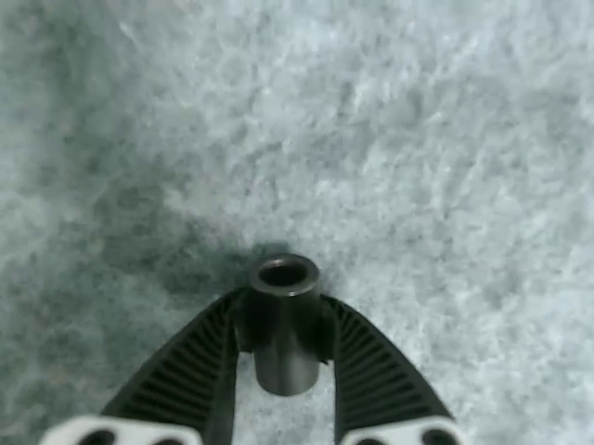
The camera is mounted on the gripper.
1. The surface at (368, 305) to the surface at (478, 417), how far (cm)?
4.4 cm
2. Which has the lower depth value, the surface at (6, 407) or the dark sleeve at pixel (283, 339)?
the dark sleeve at pixel (283, 339)
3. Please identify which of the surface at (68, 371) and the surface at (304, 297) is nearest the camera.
the surface at (304, 297)
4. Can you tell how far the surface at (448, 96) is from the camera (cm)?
11.6 cm
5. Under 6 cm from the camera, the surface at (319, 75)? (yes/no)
no
